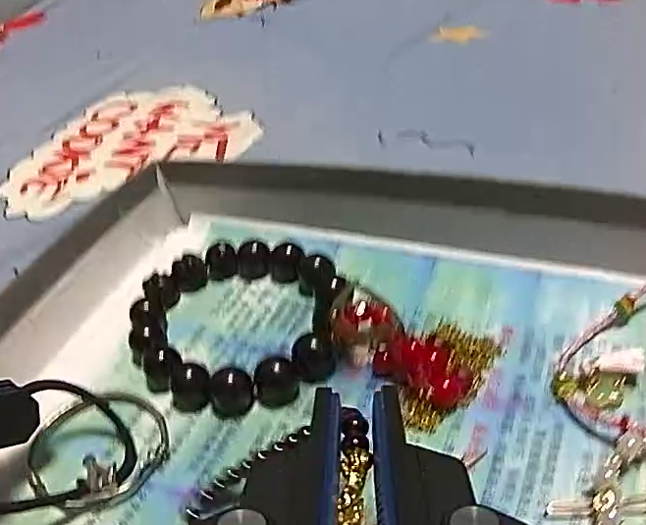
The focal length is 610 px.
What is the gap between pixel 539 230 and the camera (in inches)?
8.37

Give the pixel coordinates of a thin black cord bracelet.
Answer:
[4,506]

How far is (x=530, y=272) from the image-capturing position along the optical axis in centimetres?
21.7

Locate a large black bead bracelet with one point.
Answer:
(210, 385)

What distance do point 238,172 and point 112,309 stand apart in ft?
0.260

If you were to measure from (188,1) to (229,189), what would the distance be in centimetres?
45.2

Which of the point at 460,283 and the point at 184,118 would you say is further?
the point at 184,118

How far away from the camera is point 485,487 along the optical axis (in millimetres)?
156

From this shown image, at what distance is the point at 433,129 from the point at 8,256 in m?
0.236

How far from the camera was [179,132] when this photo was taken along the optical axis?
0.358m

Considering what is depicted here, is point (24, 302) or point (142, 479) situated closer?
point (142, 479)

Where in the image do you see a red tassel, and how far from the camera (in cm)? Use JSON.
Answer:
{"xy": [415, 355], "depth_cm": 18.7}

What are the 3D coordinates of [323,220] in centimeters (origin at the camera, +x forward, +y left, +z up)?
(25.0, 0.0, 1.7)

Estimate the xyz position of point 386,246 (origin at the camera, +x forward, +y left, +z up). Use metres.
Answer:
(0.240, -0.025, 0.006)

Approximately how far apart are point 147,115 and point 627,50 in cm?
35.3

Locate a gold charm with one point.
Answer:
[352,473]

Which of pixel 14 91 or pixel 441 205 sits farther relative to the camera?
pixel 14 91

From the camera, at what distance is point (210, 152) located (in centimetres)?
32.8

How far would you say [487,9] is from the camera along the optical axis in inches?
19.72

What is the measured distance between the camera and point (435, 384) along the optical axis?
7.07 inches

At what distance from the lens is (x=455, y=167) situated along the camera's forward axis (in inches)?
11.31
